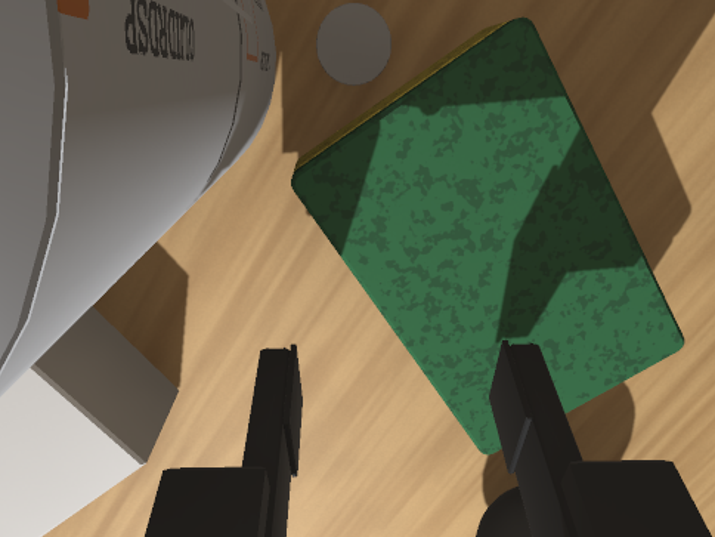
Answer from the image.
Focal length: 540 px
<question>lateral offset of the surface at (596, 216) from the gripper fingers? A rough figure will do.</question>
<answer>right: 5 cm</answer>
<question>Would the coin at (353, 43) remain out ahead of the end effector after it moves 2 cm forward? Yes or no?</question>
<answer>yes</answer>
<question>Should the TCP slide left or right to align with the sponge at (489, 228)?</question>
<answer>right</answer>
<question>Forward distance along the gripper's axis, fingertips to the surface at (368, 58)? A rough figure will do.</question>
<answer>5 cm</answer>
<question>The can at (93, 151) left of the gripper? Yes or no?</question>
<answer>yes</answer>
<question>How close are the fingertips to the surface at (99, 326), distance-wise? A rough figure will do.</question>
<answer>8 cm</answer>
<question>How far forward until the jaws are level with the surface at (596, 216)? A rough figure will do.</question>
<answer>2 cm</answer>
